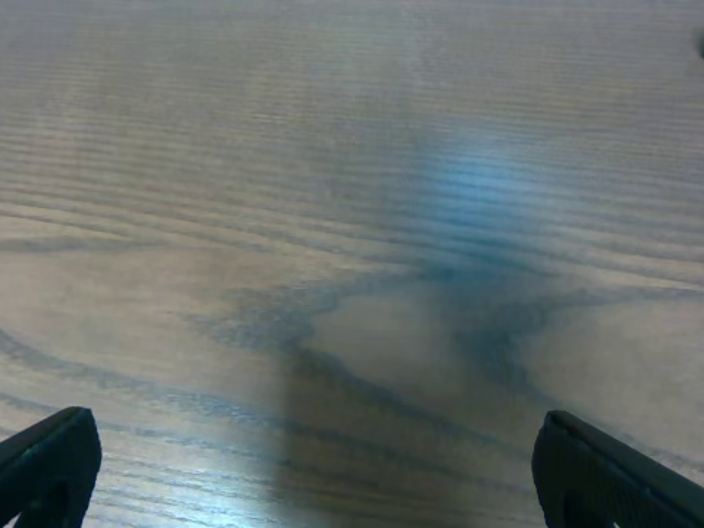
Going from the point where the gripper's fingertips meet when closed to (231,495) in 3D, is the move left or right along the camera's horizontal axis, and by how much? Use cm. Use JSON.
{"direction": "left", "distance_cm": 3.9}

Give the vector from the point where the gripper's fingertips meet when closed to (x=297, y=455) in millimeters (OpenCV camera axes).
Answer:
(-13, 43, 94)

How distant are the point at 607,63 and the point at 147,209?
0.840 ft

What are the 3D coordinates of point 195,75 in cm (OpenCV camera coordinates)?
(-9.0, -10.8, 26.6)

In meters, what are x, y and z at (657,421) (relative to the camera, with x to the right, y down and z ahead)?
(0.120, 0.062, 0.196)

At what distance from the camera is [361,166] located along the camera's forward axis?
0.794 ft

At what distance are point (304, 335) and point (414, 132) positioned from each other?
0.394 feet

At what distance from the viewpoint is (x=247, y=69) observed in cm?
26.8

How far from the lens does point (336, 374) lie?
7.94 inches

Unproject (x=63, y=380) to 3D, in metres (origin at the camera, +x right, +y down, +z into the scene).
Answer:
(-0.127, 0.052, 0.199)

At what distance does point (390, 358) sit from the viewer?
205 mm

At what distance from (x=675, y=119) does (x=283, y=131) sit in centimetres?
19.9

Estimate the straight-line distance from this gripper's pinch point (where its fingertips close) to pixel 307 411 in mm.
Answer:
105

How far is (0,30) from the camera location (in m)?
0.283

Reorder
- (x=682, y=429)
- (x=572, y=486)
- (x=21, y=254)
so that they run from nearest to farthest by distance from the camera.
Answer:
(x=572, y=486)
(x=682, y=429)
(x=21, y=254)

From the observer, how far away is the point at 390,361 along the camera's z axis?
0.670ft

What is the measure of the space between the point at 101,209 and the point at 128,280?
4.5 centimetres

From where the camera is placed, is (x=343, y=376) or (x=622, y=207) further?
(x=622, y=207)

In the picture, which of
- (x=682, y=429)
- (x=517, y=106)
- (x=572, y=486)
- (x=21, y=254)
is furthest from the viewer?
(x=517, y=106)

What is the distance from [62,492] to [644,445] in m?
0.201

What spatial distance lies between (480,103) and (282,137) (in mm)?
106

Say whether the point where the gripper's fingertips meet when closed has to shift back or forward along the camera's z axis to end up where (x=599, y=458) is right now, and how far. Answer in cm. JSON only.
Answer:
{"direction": "back", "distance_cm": 1.7}

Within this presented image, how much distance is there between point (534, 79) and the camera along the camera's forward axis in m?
0.263

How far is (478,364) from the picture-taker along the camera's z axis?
204 millimetres

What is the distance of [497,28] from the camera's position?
278 millimetres

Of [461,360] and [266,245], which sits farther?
[266,245]
